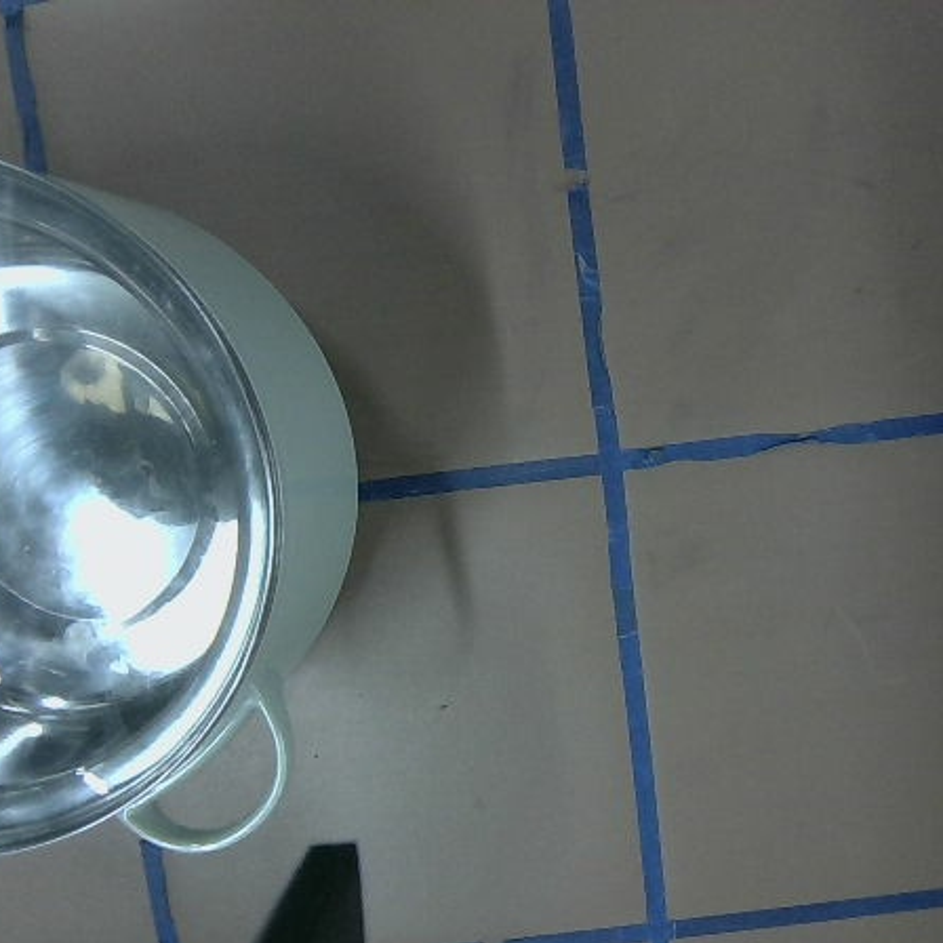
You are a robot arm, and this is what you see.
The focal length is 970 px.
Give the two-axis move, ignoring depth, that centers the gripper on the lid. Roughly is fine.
9 inches to the left; 2 inches up
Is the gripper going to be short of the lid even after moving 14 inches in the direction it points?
no
